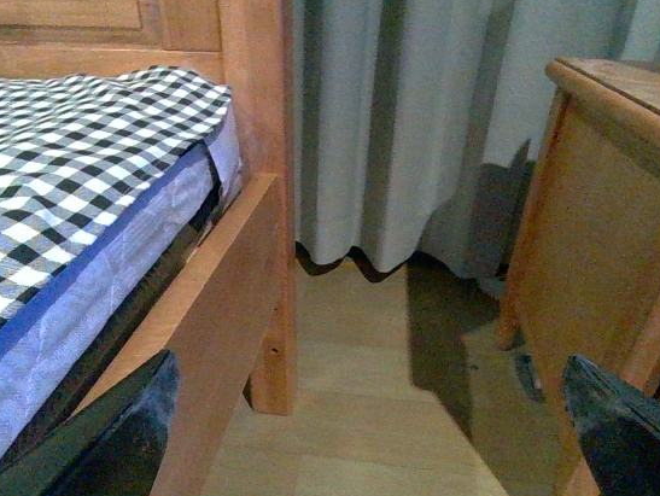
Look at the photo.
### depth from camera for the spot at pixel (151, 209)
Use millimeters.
308 millimeters

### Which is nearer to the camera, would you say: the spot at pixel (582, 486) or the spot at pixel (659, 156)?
the spot at pixel (659, 156)

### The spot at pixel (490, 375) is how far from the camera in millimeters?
822 millimeters

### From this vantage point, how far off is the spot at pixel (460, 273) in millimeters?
1060 millimeters

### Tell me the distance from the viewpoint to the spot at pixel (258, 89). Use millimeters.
473 millimeters

